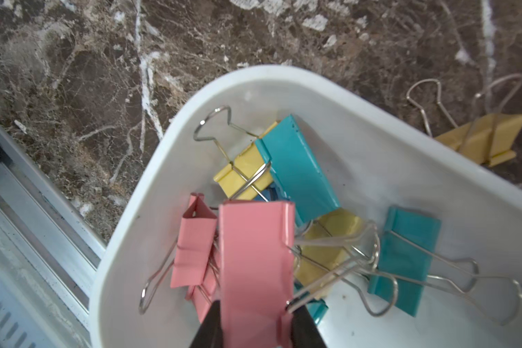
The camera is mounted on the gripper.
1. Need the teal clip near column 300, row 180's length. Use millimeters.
49 mm.
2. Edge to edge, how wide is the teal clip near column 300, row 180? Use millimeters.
25 mm.
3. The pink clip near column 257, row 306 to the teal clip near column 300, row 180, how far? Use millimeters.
63 mm.
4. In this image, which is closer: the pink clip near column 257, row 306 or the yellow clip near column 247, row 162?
The pink clip.
